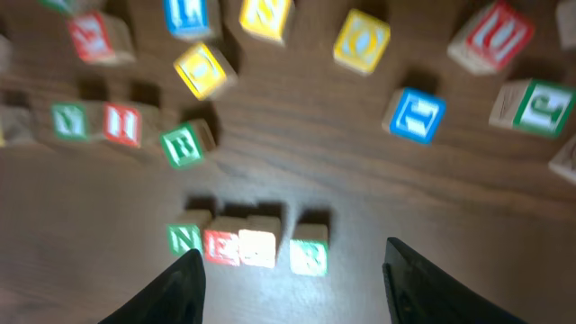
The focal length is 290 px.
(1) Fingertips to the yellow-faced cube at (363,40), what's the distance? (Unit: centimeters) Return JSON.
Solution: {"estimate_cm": 16.1}
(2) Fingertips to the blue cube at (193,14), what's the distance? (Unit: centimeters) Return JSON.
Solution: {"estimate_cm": 19.0}
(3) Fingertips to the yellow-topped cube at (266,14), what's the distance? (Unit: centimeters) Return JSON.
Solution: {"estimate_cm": 17.2}
